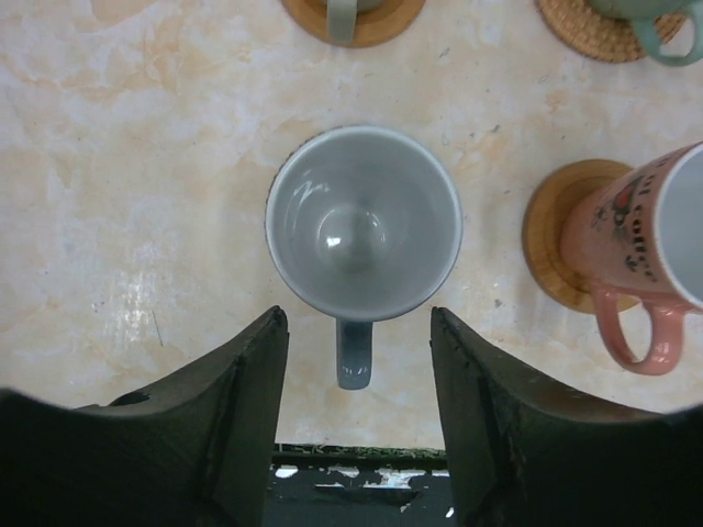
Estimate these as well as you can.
In relation to the brown coaster @ (x=559, y=250), is the grey cup @ (x=364, y=221) right or left in the image?
A: right
B: left
=> B
Which direction, right or left, would a robot push the grey cup @ (x=364, y=221) to get it to the pink cup @ (x=647, y=247)?
A: left
B: right
=> B
Which way does the brown coaster @ (x=559, y=250) need to move relative to the camera to reach the pink cup @ (x=647, y=247), farther or closer?
A: farther
B: closer
=> B
Can you confirm whether the grey cup @ (x=364, y=221) is wider than 0.1 m?
A: Yes
B: No
=> B
